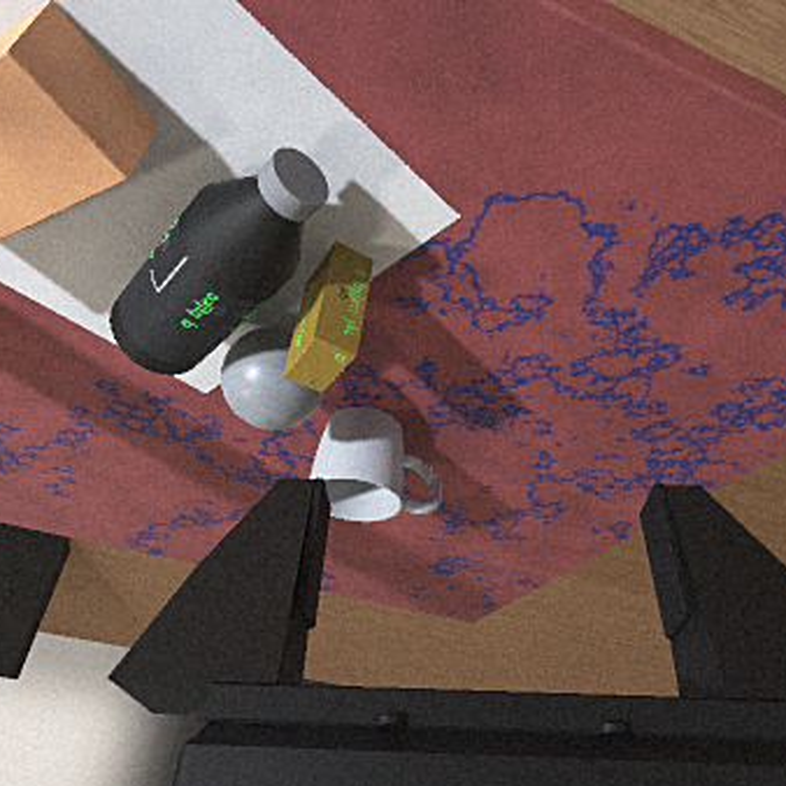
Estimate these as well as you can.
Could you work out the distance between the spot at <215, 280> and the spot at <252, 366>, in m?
0.081m.
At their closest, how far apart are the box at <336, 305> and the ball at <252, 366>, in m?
0.024m.
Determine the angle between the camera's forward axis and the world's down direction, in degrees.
54°.
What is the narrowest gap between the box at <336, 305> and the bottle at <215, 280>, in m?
0.016m.
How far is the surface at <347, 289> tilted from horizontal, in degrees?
90°.
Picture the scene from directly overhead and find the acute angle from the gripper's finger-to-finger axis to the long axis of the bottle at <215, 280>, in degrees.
46°.
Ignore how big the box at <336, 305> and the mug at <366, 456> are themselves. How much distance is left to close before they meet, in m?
0.109m.
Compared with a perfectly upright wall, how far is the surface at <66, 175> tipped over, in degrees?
90°.
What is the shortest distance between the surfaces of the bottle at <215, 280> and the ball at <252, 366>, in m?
0.009m.
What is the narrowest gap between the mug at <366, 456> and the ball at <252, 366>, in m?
0.046m.
